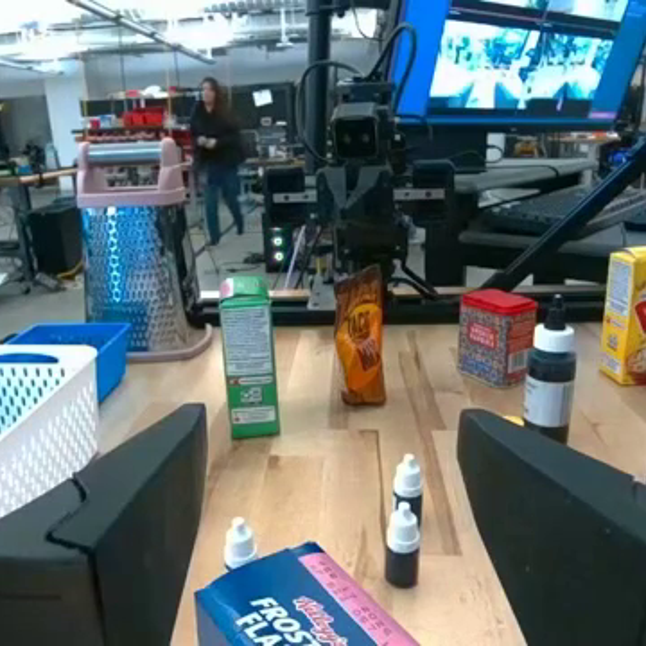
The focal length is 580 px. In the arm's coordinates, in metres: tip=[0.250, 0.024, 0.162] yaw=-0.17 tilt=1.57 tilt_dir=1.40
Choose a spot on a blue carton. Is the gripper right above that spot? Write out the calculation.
Blue carton: pixel (286, 600)
Where the gripper would land: below the picture
Error right in the picture ≈ -0.013 m
Error up in the picture ≈ 0.028 m
Picture right, in the arm's axes = (cos(yaw), sin(yaw)) = (cos(-0.17), sin(-0.17)) = (0.986, -0.169)
Picture up, in the arm's axes = (-sin(yaw), cos(yaw)) = (0.169, 0.986)
Move = error right * picture right + error up * picture up = -0.013 * (0.986, -0.169) + 0.028 * (0.169, 0.986) = (-0.008, 0.030) m
Goal = tip + move = (0.250, 0.024) + (-0.008, 0.030) = (0.242, 0.054) m
Length of the move = sqrt((-0.008)^2 + 0.030^2) = 0.031 m
Lined up (within 0.02 m)? 0.031 >= 0.02, so no
